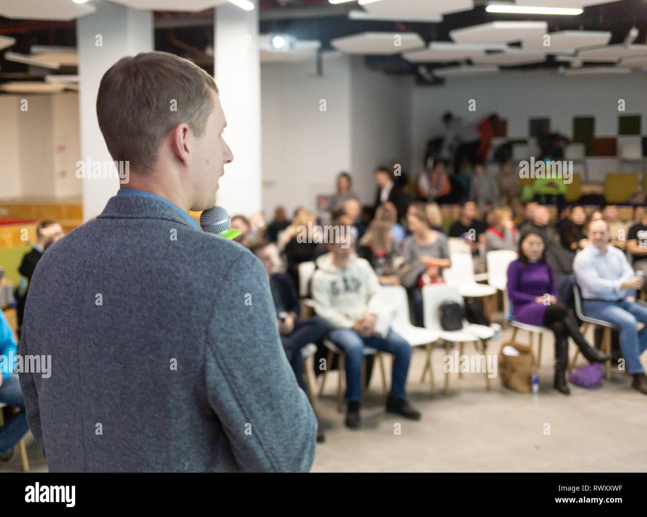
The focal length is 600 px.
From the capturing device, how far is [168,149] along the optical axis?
764mm

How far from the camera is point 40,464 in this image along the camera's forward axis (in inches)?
132

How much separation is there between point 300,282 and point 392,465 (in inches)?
85.8

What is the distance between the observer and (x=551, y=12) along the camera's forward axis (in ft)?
10.2

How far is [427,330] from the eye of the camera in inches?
178

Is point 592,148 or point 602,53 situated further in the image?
point 592,148

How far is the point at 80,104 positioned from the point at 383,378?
11.9ft

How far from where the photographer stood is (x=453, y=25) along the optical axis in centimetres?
699

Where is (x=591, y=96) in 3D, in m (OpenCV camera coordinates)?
(2.81, -1.70, 6.34)

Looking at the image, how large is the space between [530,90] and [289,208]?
564cm

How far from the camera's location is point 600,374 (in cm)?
397

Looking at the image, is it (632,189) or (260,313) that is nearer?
(260,313)

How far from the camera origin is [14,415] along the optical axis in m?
3.17

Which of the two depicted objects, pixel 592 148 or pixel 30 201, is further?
pixel 30 201

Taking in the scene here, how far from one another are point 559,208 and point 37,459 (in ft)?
17.3

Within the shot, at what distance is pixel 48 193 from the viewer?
12.9 m

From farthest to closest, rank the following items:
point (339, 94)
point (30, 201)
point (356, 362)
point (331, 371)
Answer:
1. point (30, 201)
2. point (339, 94)
3. point (331, 371)
4. point (356, 362)

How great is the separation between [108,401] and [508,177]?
1074cm

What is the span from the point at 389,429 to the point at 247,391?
3.32m

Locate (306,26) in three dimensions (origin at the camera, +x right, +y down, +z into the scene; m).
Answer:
(-0.22, -2.96, 7.70)

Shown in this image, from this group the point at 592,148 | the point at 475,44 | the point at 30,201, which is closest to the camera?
the point at 592,148

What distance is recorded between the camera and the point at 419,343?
432 centimetres

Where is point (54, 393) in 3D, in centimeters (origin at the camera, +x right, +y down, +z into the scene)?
(-36, 18, 80)
